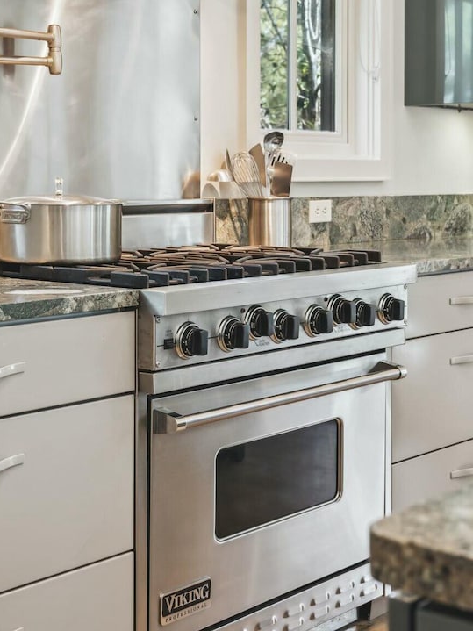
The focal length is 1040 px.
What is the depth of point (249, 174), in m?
3.066
